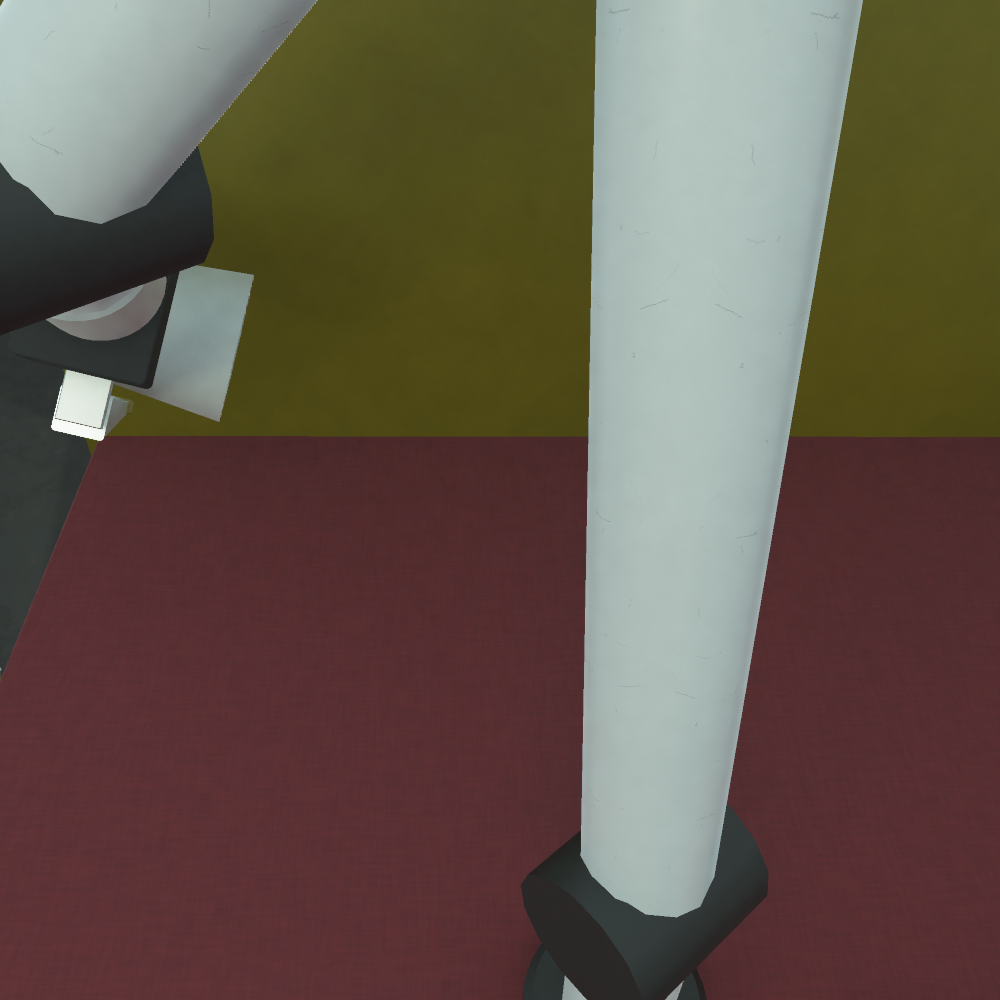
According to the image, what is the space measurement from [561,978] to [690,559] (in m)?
0.289

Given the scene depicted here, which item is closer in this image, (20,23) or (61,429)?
(20,23)

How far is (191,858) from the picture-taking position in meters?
0.525

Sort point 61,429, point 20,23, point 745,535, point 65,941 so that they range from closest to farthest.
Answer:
point 20,23
point 745,535
point 61,429
point 65,941

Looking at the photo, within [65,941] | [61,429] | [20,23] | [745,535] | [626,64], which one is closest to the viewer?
[626,64]

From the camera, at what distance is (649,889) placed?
1.091ft

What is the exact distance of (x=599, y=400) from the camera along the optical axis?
0.760ft

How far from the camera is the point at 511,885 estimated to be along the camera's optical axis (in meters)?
0.518

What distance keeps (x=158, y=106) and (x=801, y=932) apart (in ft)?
1.547

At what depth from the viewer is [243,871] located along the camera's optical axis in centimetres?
52.0

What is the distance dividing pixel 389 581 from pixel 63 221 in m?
0.451

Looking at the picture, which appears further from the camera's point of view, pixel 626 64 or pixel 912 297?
pixel 912 297

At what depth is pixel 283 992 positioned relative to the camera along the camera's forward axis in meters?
0.477

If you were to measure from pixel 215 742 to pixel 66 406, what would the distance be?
0.230 m

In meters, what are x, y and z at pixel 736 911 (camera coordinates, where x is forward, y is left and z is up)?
(0.363, -0.084, -0.147)

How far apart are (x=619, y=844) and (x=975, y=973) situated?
283 millimetres

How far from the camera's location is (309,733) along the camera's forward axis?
0.582 meters

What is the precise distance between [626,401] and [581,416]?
55.1cm

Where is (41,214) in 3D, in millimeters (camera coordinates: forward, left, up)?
(231, 104, 65)

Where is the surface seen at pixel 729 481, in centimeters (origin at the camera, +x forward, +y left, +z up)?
(22.8, -5.1, 0.4)

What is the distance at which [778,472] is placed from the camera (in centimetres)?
24.0

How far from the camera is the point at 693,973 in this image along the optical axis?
0.455 meters
